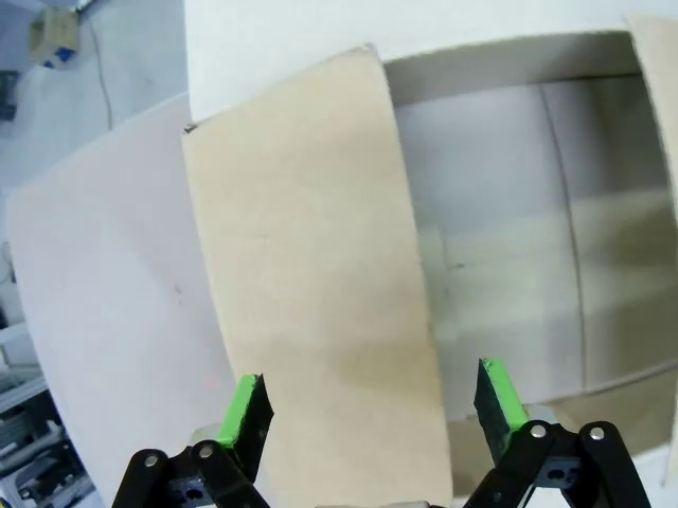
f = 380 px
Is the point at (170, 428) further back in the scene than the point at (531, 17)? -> yes
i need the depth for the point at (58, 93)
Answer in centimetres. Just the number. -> 138.2
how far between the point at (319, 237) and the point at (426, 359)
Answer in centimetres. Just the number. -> 6.6
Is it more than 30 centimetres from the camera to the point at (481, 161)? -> no
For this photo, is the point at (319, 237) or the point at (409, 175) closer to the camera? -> point at (319, 237)
